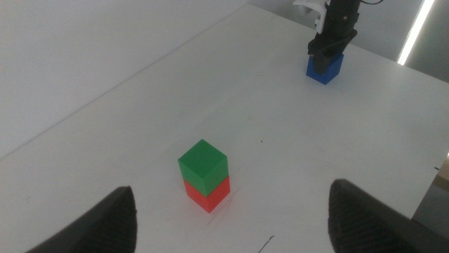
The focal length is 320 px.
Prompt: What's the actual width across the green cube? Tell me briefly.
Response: Just about 2.6 inches.

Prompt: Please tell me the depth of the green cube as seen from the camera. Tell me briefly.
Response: Close to 17.5 inches.

